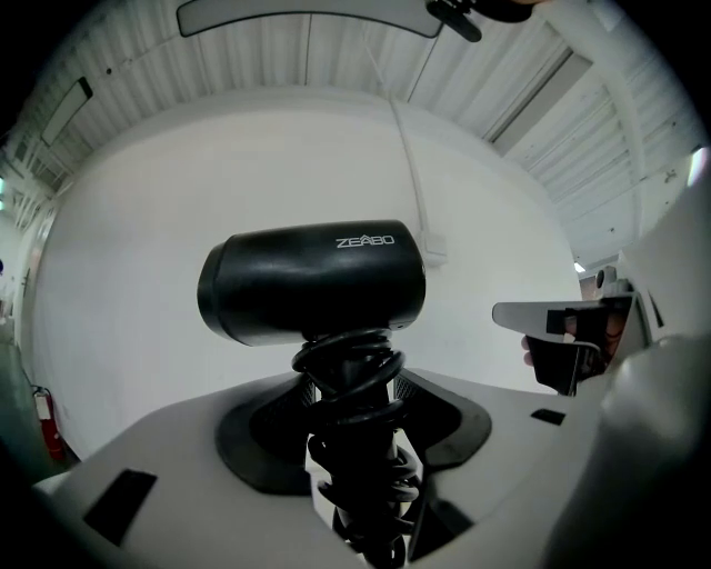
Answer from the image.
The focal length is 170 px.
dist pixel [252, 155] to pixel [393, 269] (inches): 26.5
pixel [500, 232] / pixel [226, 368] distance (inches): 41.5
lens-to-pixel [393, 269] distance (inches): 3.5
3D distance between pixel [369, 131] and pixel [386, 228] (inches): 30.9
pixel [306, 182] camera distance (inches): 17.3
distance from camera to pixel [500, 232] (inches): 23.1
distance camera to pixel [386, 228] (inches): 3.8
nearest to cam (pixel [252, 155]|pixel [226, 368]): pixel [226, 368]
